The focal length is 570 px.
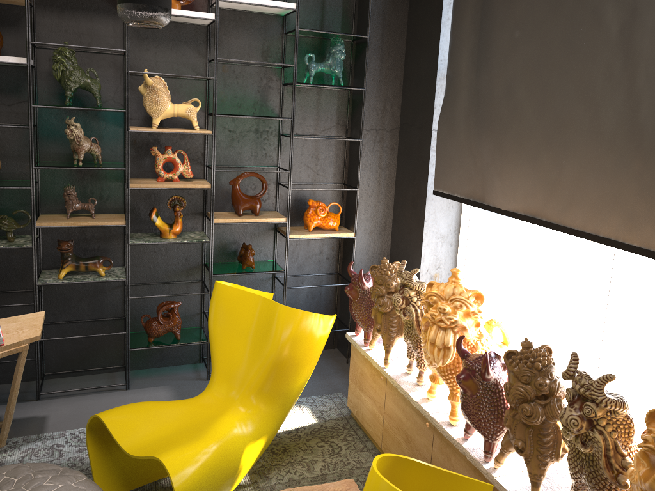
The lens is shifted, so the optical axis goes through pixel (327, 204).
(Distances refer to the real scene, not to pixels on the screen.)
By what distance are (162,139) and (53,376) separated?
65.7 inches

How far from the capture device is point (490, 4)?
9.88ft

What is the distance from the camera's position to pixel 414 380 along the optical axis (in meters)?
2.73

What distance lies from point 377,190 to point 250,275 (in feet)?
3.53

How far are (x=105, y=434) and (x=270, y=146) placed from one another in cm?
204

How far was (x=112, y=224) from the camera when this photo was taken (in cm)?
333

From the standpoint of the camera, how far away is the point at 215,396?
273 centimetres

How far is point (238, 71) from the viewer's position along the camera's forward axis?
3707 millimetres

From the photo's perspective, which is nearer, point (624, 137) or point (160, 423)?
point (624, 137)

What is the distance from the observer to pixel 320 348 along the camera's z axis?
277cm

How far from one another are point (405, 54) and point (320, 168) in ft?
3.23

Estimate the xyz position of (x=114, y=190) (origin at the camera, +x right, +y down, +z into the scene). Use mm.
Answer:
(-1341, -90, 3556)

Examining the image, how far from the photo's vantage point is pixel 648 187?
7.09 feet

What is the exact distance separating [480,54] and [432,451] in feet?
6.71

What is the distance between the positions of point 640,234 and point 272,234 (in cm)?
240

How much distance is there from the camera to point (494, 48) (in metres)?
2.97

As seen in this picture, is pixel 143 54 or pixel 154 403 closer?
pixel 154 403

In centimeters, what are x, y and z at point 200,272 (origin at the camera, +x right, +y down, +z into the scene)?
(-86, 46, 384)

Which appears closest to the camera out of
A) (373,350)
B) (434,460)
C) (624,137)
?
(624,137)

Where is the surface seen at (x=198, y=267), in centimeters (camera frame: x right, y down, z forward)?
(-87, 43, 384)

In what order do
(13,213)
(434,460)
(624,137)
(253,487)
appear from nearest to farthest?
(624,137) → (434,460) → (253,487) → (13,213)

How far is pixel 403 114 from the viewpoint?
394 centimetres
